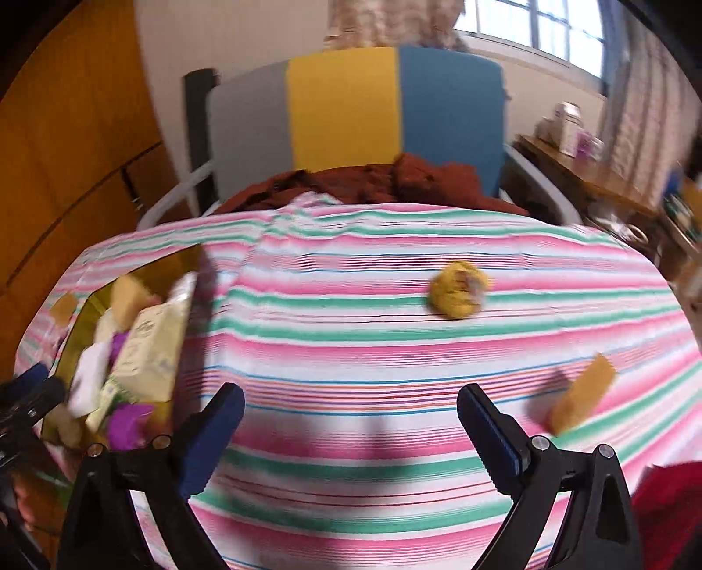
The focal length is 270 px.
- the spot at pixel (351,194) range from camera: 73.3 centimetres.
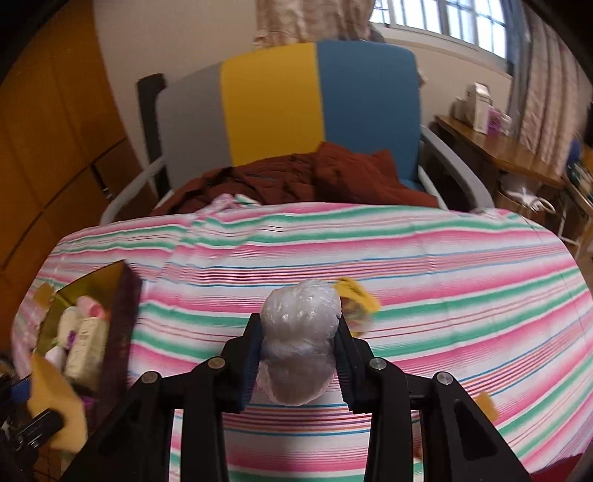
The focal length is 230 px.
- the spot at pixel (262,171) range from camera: 72.7 centimetres.
